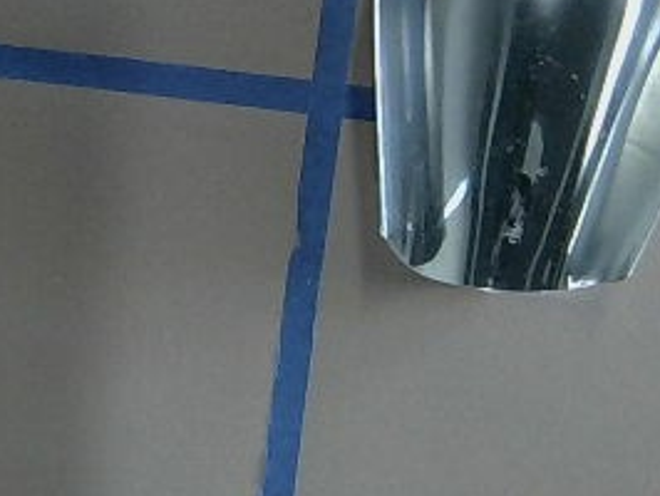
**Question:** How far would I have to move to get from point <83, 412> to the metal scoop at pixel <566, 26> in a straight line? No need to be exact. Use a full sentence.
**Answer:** The estimated distance from the metal scoop at pixel <566, 26> to point <83, 412> is 7 in.

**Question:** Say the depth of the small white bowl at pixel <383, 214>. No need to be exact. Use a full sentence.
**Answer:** This image doesn't seem to have a small white bowl in it.

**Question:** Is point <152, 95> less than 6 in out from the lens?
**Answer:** Nope.

